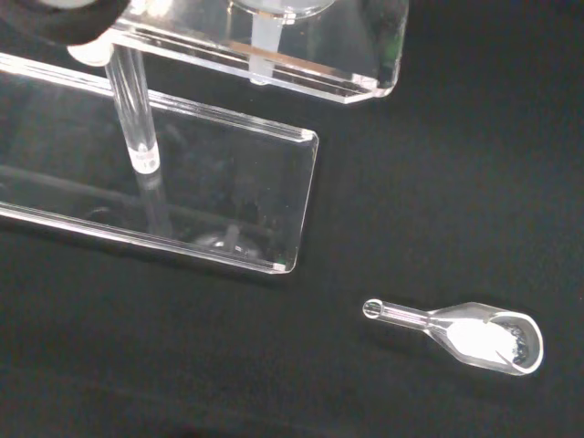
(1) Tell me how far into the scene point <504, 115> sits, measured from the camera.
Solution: 15.4 in
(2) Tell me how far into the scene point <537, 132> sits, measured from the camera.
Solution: 15.4 in
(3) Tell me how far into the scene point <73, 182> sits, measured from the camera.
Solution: 12.9 in
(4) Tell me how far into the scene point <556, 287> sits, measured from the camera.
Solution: 14.0 in
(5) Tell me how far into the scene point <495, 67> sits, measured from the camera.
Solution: 15.9 in
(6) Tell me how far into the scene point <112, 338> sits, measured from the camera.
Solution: 12.0 in
